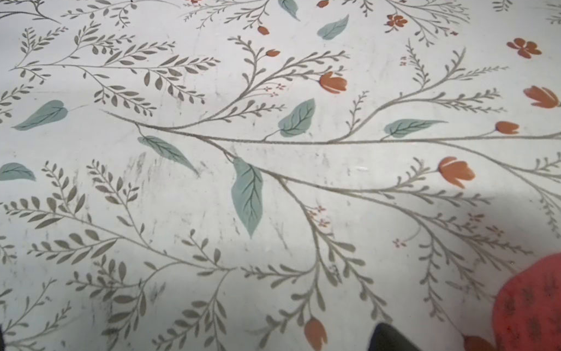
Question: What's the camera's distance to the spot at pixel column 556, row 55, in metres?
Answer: About 0.26 metres.

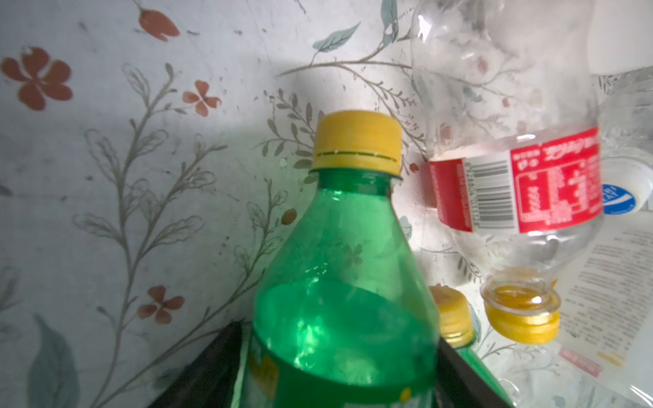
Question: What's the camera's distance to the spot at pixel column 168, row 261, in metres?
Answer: About 0.09 metres.

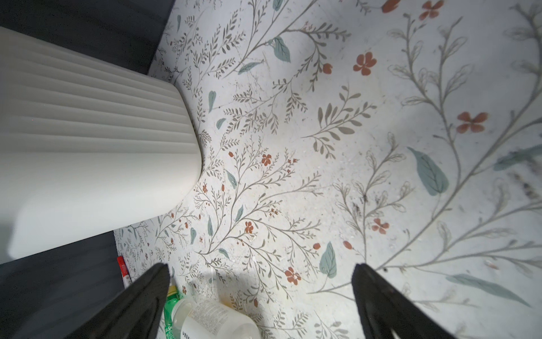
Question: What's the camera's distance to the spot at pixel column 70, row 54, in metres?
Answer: About 0.23 metres.

